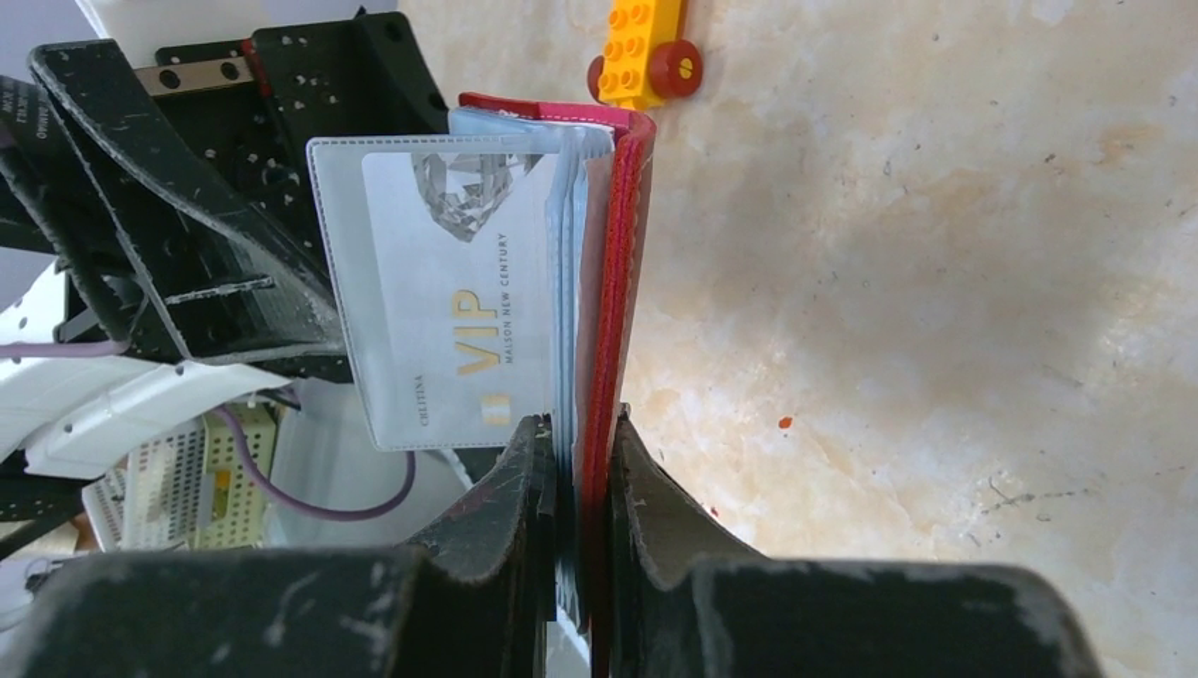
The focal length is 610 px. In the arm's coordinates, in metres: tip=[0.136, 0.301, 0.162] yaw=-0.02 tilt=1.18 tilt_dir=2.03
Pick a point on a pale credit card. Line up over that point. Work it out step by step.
Pale credit card: pixel (455, 204)
Going straight down, the gripper lands at: (857, 417)
Gap right in the image ~ -0.019 m
Gap up in the image ~ 0.055 m
Image right, in the arm's axes = (cos(yaw), sin(yaw)) = (cos(-0.02), sin(-0.02)) = (1.000, -0.020)
Image up, in the arm's axes = (-sin(yaw), cos(yaw)) = (0.020, 1.000)
Move = gap right * image right + gap up * image up = -0.019 * (1.000, -0.020) + 0.055 * (0.020, 1.000) = (-0.018, 0.055) m
Goal = tip + move = (0.136, 0.301) + (-0.018, 0.055) = (0.118, 0.356) m
Length of the move = sqrt((-0.018)**2 + 0.055**2) = 0.058 m
Lined up to begin with (within 0.02 m)? 0.058 >= 0.02, so no
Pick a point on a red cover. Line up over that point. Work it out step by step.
Red cover: pixel (618, 331)
Going straight down, the gripper lands at: (857, 417)
Gap right in the image ~ 0.044 m (measured parallel to the ground, though from here the point appears left of the landing spot)
Gap up in the image ~ 0.018 m
Image right, in the arm's axes = (cos(yaw), sin(yaw)) = (cos(-0.02), sin(-0.02)) = (1.000, -0.020)
Image up, in the arm's axes = (-sin(yaw), cos(yaw)) = (0.020, 1.000)
Move = gap right * image right + gap up * image up = 0.044 * (1.000, -0.020) + 0.018 * (0.020, 1.000) = (0.044, 0.017) m
Goal = tip + move = (0.136, 0.301) + (0.044, 0.017) = (0.180, 0.318) m
Length of the move = sqrt(0.044**2 + 0.017**2) = 0.047 m
Lined up to begin with (within 0.02 m)? 0.047 >= 0.02, so no
